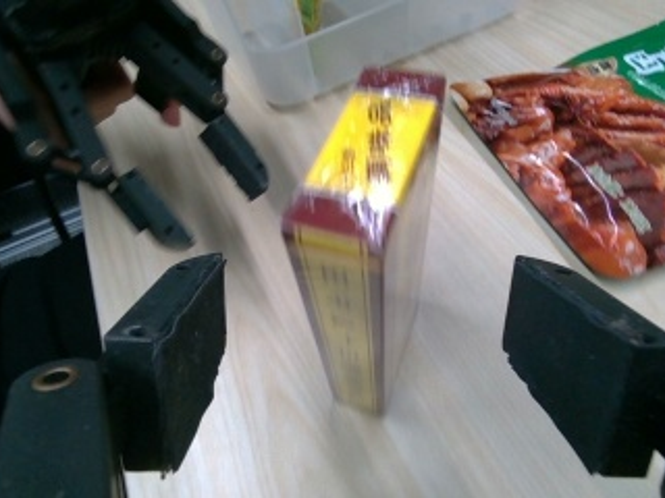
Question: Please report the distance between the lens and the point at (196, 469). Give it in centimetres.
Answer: 18.3

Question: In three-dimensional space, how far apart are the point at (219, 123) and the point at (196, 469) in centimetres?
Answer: 15.1

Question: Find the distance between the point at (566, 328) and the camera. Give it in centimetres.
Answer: 7.9

